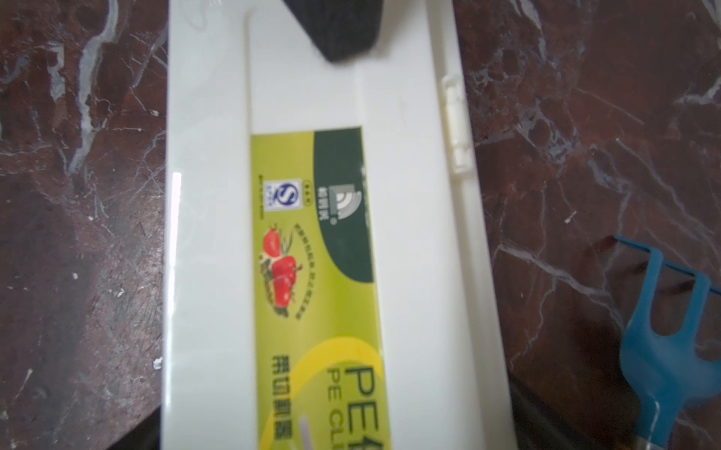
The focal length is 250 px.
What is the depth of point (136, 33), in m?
0.162
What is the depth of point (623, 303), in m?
0.170
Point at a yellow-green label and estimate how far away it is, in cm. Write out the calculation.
Location: (321, 377)
Edges: (255, 295), (375, 288)
Span in the image = √((375 − 255)² + (295 − 288)²) = 120 px
Actual span ≈ 3.2 cm
Depth = focal length × actual span / span in the image = 250 × 3.2 / 120 = 6.7 cm
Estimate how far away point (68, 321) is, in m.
0.136
